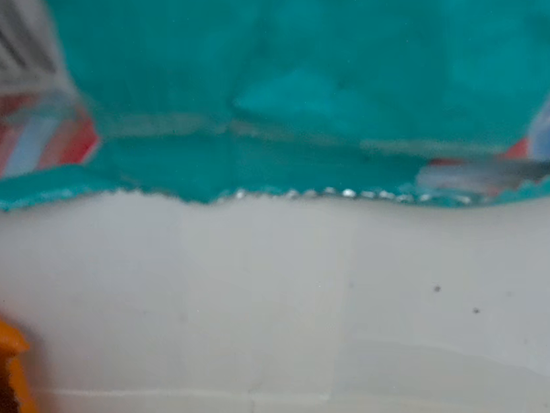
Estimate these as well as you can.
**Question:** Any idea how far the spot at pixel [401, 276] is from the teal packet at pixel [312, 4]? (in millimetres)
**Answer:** 46 mm

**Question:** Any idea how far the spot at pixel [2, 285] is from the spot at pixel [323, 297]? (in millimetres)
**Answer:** 55 mm

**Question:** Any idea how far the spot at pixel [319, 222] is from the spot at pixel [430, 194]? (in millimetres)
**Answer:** 18 mm

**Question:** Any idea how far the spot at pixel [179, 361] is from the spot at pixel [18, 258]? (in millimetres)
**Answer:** 33 mm

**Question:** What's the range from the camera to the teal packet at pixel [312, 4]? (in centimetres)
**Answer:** 5.3 cm

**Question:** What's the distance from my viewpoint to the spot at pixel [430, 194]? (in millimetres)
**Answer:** 68 mm

